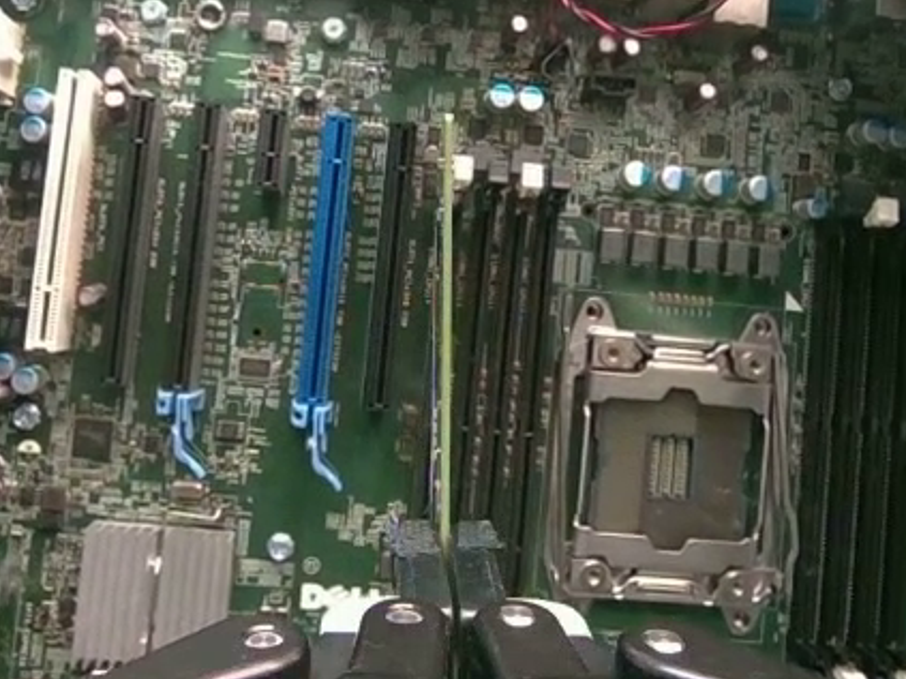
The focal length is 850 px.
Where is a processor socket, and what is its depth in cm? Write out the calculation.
Position in the image: (669, 457)
Edges: (659, 601), (686, 337)
Size in pixels = √((686 - 659)² + (601 - 337)²) = 265 px
Physical size ≈ 8.4 cm
Depth = focal length × physical size / size in pixels = 850 × 8.4 / 265 = 26.9 cm
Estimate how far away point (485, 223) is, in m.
0.271
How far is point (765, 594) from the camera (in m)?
0.267
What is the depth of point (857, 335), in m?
0.276
